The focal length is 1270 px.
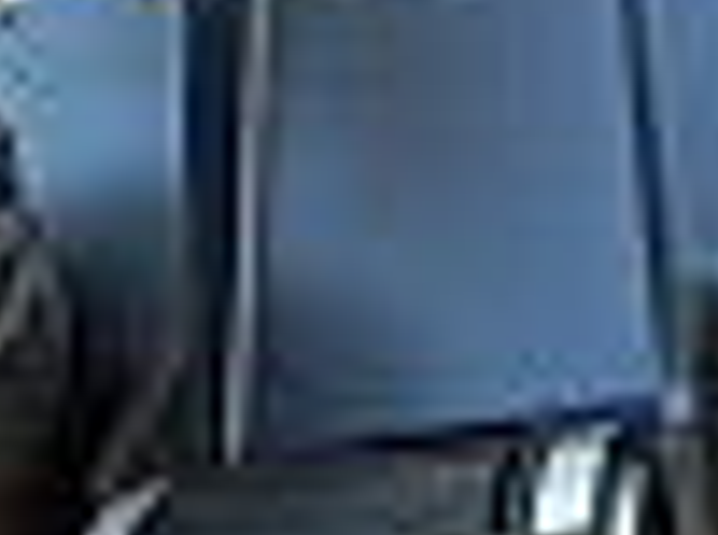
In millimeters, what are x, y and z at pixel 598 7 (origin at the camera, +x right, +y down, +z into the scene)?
(92, -100, 489)

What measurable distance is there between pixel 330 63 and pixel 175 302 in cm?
12.3

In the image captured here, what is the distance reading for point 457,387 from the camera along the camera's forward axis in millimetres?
474

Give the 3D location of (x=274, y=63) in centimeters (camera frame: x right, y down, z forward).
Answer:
(-3.5, -8.8, 56.0)

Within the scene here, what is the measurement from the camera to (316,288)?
0.518 metres

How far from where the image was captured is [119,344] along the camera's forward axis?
0.508 m

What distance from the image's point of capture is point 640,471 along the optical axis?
13.74 inches

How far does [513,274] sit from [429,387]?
53mm

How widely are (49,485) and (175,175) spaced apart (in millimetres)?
173

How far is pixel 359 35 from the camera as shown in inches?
21.39

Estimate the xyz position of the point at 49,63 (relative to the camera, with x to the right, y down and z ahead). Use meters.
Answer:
(-0.132, -0.088, 0.566)

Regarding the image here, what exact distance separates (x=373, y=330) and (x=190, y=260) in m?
0.080

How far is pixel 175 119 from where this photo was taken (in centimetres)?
53.9

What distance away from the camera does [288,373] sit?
0.512m

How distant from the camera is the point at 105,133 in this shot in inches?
21.48

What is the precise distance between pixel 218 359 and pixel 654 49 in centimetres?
20.6

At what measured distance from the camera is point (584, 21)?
1.610ft
